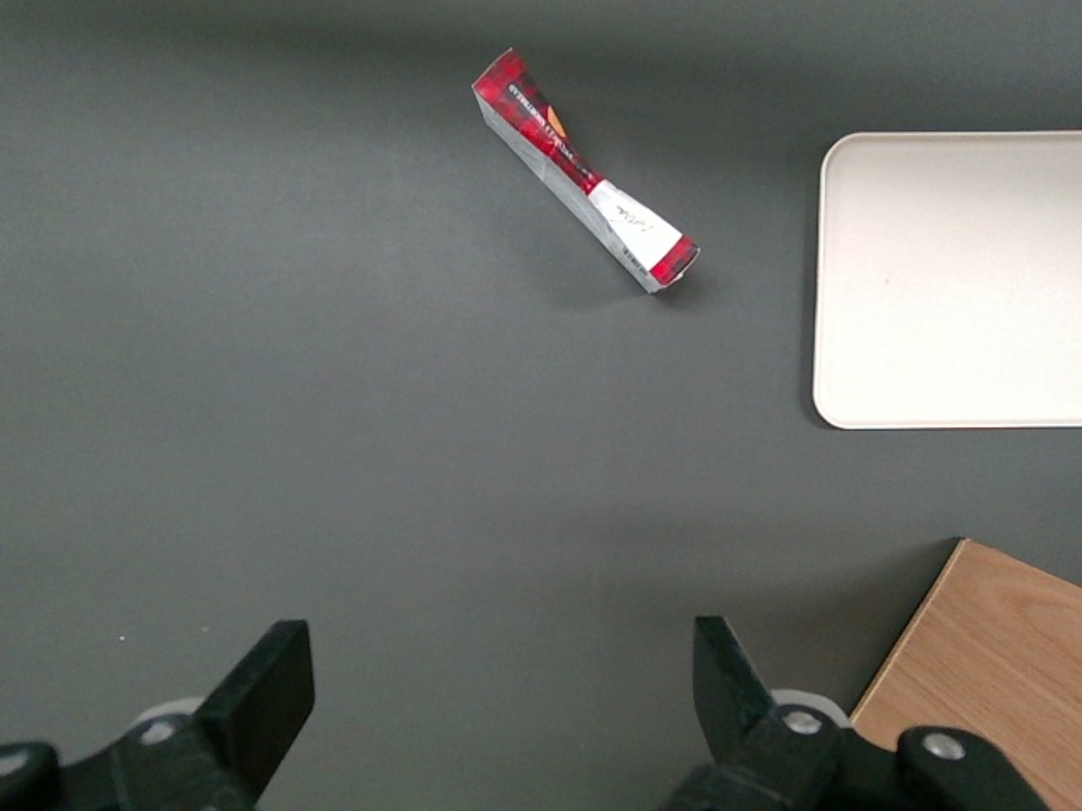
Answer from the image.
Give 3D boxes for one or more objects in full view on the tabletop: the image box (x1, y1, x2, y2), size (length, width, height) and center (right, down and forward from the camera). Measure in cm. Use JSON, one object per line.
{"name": "red and white box", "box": [473, 49, 700, 294], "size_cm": [21.0, 5.0, 11.2], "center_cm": [3.3, -18.0, 54.4]}

